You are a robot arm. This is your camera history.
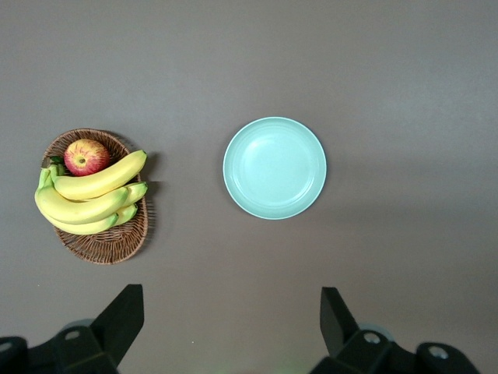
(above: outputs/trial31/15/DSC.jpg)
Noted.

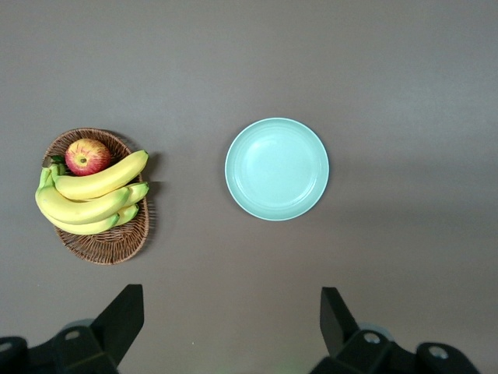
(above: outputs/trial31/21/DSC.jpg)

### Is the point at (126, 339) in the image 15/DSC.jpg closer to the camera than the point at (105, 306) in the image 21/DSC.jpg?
yes

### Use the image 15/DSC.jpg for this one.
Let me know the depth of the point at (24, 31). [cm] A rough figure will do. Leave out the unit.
58

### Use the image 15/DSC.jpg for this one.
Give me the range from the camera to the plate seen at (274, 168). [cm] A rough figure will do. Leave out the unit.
60

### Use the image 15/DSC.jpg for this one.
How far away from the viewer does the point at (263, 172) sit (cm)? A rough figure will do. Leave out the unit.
60

